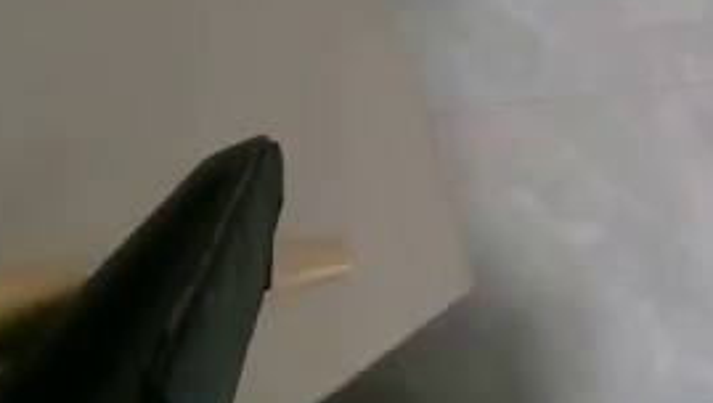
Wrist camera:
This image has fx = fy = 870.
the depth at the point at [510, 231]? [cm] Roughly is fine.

About 76 centimeters from the camera.

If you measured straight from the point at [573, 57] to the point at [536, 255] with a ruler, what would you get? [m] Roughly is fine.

Looks like 0.18 meters.

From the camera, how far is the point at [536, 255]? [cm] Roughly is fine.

Around 75 centimeters.

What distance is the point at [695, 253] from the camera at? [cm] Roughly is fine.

Looks like 72 centimeters.

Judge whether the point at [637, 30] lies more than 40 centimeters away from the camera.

yes

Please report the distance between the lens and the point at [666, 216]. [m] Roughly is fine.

It's about 0.72 meters away.

